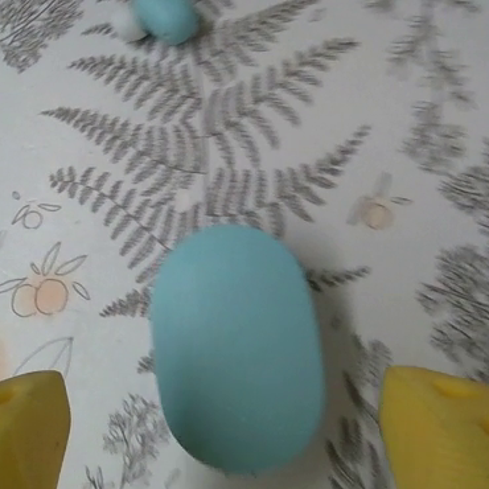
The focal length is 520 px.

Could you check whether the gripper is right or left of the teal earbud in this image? right
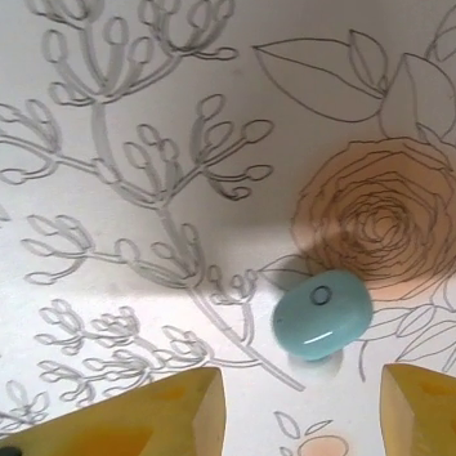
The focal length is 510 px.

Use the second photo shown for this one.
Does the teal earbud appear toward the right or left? right
